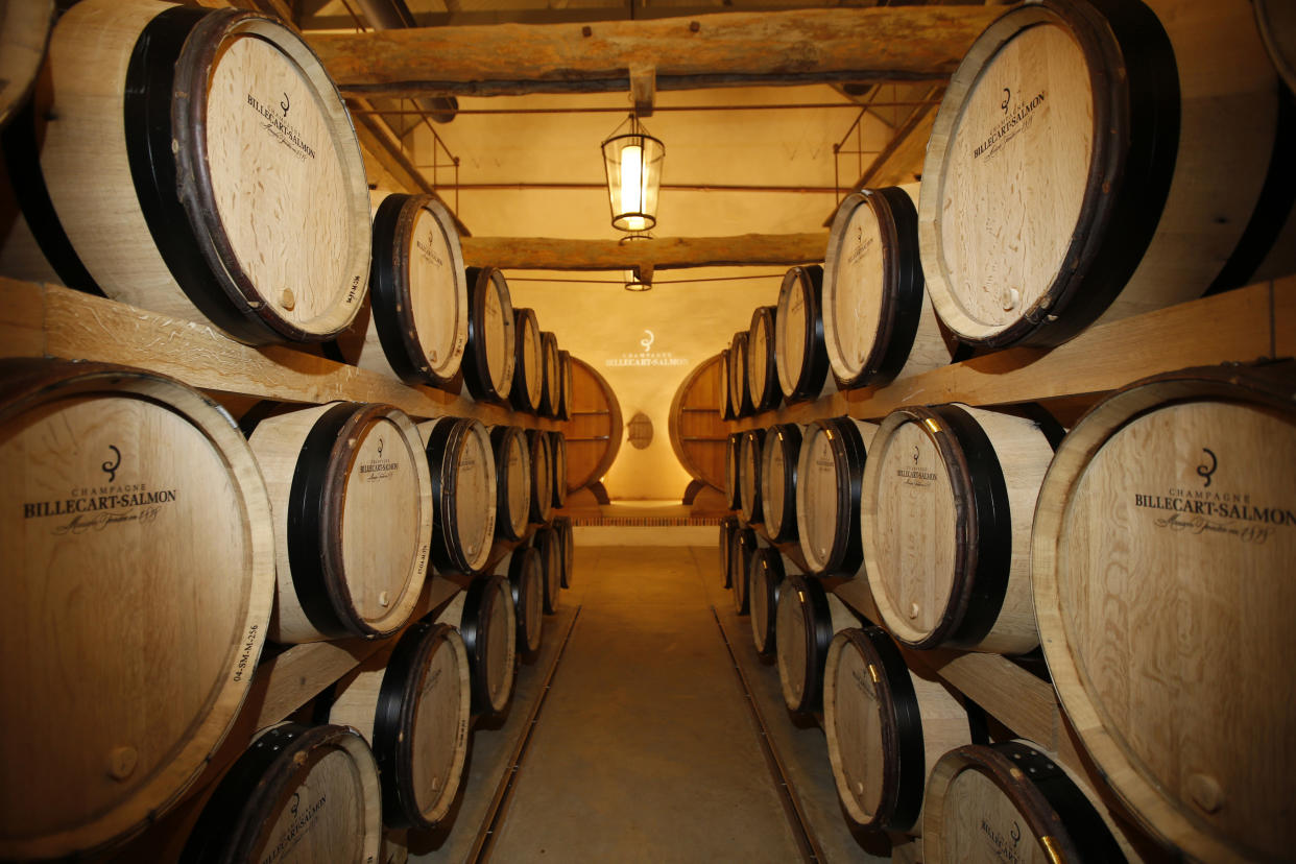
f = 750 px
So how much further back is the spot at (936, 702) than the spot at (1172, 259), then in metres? That's about 0.63 meters.
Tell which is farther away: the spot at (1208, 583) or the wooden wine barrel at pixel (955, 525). the wooden wine barrel at pixel (955, 525)
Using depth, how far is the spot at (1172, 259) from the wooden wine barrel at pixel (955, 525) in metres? It's about 0.67 meters.
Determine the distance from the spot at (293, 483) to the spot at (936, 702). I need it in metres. Best guess: 1.74 meters.
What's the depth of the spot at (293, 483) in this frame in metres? Around 1.72 meters.
